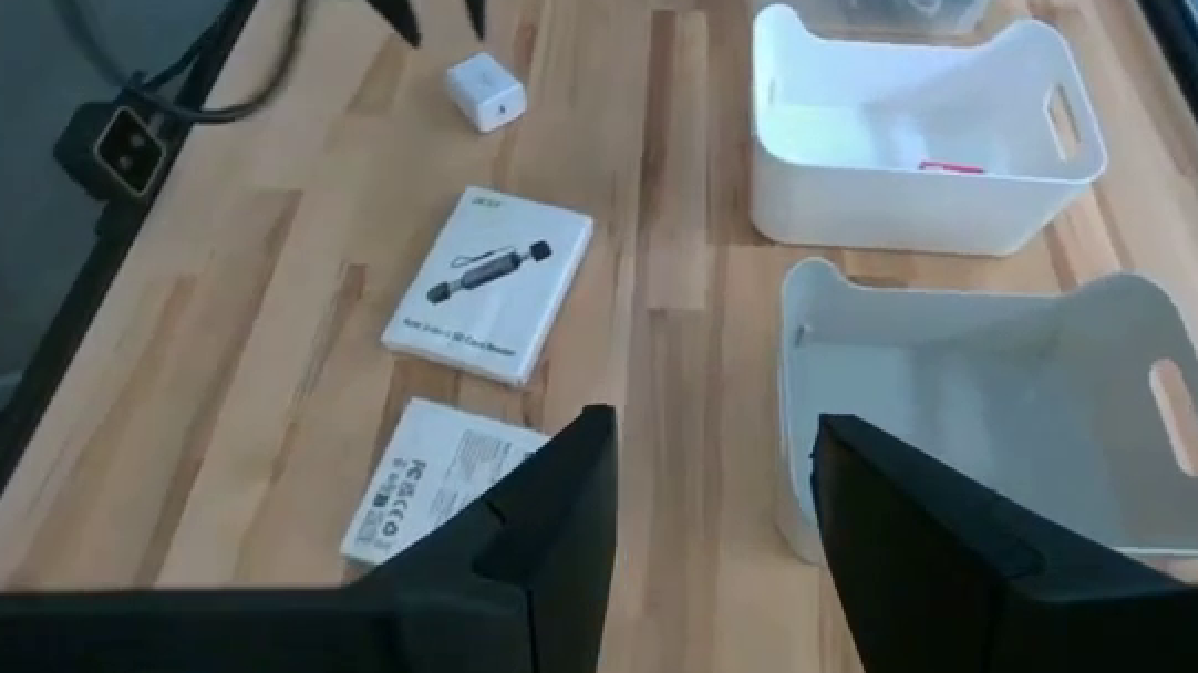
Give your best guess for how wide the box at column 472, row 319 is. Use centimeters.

8.6

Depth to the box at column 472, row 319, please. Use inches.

15.8

